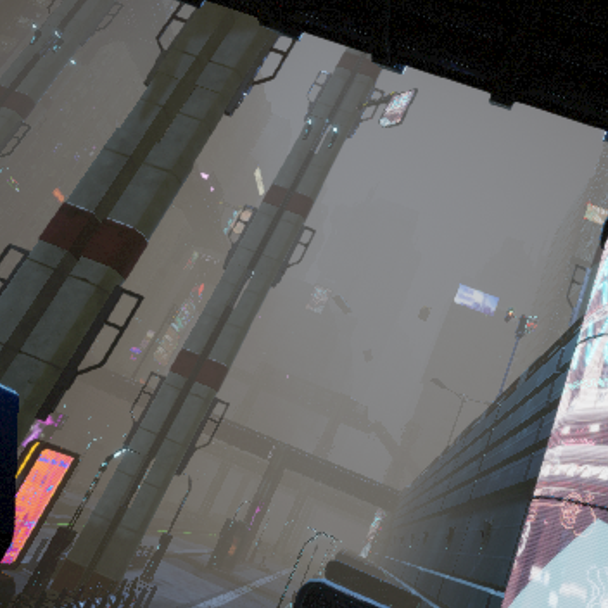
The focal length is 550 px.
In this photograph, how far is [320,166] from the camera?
2742 centimetres

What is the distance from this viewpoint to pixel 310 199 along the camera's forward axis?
1052 inches

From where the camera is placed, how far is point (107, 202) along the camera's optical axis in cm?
1453

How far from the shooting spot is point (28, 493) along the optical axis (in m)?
39.7

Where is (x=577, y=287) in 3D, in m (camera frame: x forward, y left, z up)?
(63.20, -32.82, 1.86)

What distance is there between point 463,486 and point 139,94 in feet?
242

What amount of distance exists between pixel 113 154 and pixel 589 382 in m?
12.4

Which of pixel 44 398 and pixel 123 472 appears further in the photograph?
pixel 123 472

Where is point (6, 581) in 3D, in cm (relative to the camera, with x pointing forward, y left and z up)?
(1656, 861, -817)

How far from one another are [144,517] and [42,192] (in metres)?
55.2

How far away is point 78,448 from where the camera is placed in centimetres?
7036

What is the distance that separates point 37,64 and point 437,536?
100 ft

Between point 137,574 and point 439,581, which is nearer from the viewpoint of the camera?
point 439,581

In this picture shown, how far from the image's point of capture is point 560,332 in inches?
2753

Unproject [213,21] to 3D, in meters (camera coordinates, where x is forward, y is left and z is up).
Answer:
(16.45, 2.41, 7.81)

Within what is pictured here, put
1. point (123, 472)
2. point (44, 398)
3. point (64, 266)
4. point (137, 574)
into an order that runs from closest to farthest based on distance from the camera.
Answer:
point (44, 398) → point (64, 266) → point (123, 472) → point (137, 574)

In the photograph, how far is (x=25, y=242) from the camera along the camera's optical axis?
219ft

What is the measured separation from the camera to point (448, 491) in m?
23.1

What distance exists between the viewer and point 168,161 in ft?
47.8

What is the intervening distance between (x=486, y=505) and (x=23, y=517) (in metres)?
31.9

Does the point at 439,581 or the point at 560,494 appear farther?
the point at 439,581

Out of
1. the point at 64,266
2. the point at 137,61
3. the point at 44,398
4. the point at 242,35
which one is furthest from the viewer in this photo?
the point at 137,61

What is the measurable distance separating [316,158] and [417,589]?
20.3 m
